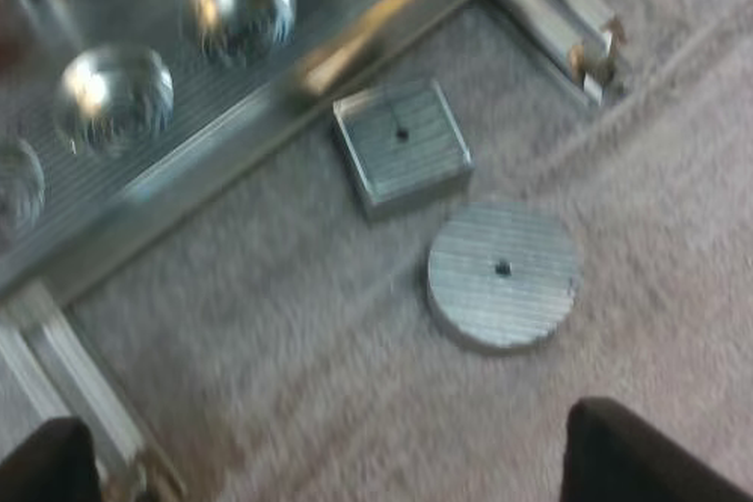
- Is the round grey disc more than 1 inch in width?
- Yes.
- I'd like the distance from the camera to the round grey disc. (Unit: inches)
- About 12.1 inches.
